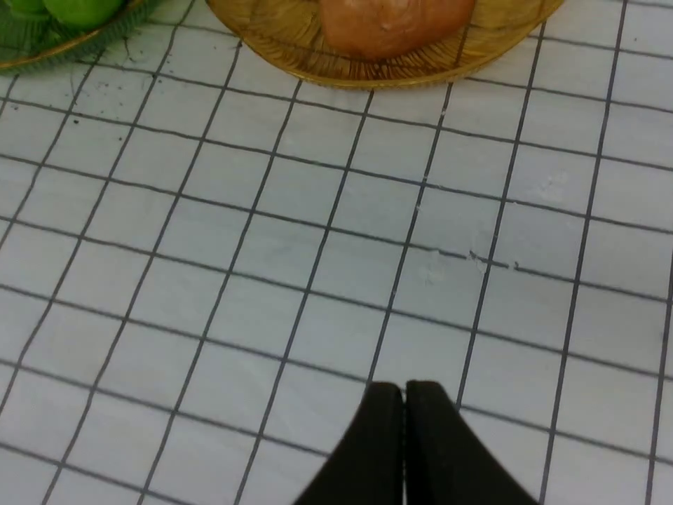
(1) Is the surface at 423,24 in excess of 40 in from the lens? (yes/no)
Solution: No
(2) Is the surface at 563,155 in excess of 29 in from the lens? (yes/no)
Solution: No
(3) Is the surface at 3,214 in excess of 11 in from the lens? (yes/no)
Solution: Yes
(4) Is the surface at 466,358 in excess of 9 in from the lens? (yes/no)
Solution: Yes
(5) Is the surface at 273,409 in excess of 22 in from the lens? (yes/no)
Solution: No
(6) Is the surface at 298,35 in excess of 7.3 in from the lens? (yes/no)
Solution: Yes
